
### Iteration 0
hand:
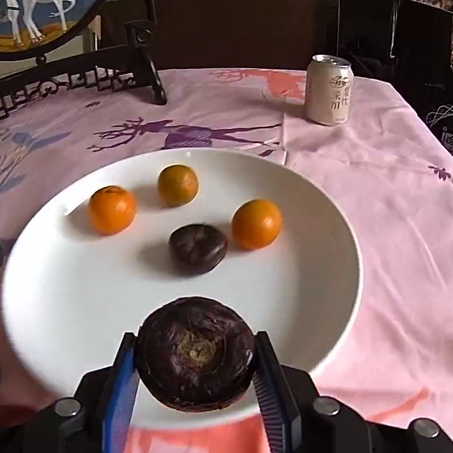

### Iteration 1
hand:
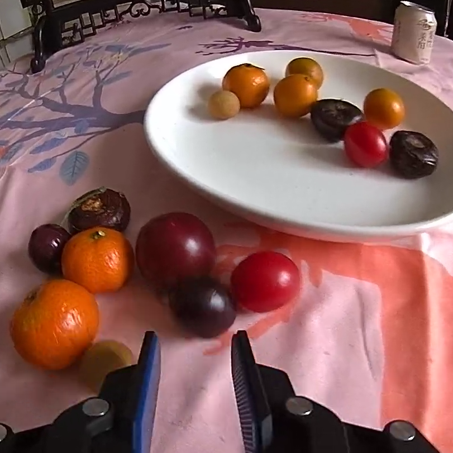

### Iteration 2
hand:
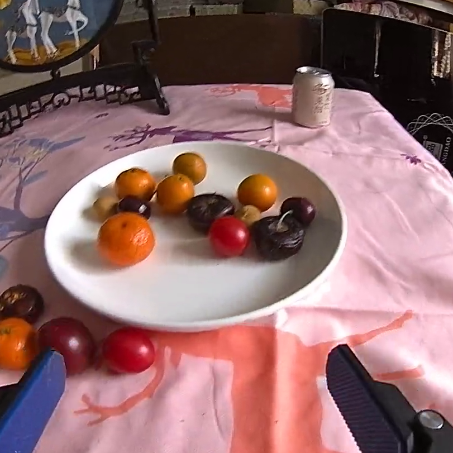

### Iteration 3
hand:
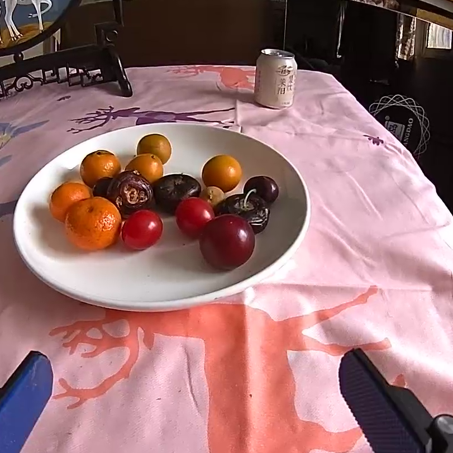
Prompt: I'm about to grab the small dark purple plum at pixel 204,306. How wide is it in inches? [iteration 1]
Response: 1.0 inches

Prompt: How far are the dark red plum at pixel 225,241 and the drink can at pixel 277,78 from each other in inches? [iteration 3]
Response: 14.1 inches

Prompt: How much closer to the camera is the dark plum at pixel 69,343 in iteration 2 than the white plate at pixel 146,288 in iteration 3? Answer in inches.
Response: 1.9 inches

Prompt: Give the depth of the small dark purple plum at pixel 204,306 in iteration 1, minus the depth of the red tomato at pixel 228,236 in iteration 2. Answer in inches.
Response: -4.5 inches

